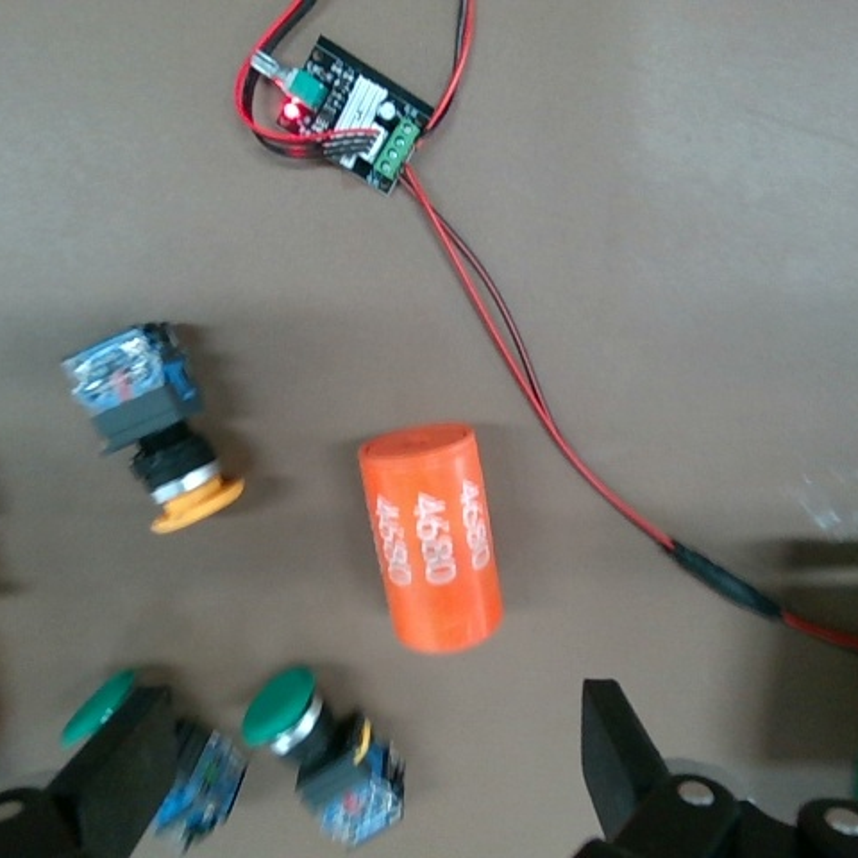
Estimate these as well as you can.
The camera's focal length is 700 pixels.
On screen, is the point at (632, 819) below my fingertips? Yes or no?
yes
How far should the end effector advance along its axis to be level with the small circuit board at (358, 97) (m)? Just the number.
0.102
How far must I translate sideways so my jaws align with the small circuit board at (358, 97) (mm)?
14 to the left
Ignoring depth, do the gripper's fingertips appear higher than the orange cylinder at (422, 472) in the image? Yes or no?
no
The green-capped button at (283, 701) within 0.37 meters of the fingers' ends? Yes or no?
yes
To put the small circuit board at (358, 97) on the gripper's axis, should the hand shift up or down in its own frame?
up
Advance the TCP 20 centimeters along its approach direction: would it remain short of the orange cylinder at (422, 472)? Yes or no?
no
